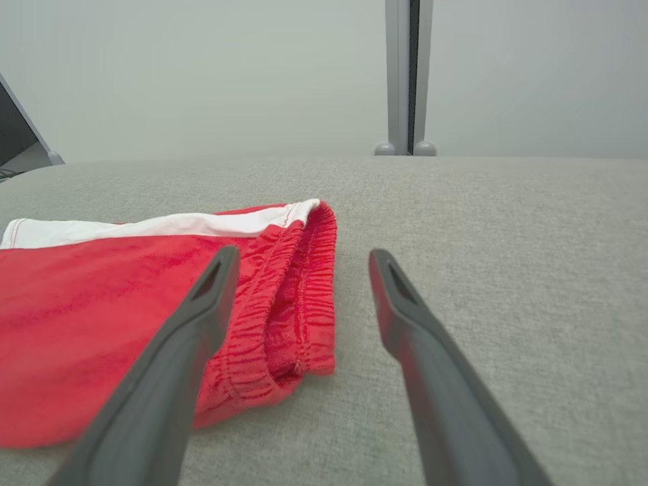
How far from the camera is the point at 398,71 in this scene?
0.542 meters

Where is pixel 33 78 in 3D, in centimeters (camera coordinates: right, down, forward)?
(-69.0, -39.2, 72.6)

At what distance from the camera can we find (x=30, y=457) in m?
0.152

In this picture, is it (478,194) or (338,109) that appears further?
(338,109)

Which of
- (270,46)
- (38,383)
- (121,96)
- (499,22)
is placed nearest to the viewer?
(38,383)

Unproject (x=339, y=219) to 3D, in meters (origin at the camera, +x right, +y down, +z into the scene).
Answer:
(0.012, -0.019, 0.259)

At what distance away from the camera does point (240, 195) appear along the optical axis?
1.047 feet

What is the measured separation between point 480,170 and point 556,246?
0.112 metres

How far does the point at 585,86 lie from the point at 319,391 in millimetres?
593

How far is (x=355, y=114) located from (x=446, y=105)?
0.155 meters

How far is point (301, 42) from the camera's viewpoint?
54.9cm

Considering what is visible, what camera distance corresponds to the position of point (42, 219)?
353 millimetres

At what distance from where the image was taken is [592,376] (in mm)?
147

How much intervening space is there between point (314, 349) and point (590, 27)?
0.578 meters

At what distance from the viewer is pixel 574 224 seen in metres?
0.224

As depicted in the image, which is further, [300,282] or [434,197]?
[434,197]

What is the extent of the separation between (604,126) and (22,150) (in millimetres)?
2145

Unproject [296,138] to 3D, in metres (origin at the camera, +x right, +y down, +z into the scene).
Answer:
(-0.056, -0.211, 0.662)

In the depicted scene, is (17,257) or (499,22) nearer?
(17,257)

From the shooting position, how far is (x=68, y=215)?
0.349 meters

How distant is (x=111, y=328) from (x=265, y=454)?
0.124 metres

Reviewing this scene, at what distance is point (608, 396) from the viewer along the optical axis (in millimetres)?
140

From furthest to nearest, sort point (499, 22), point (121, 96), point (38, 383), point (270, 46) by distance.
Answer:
point (121, 96) → point (270, 46) → point (499, 22) → point (38, 383)
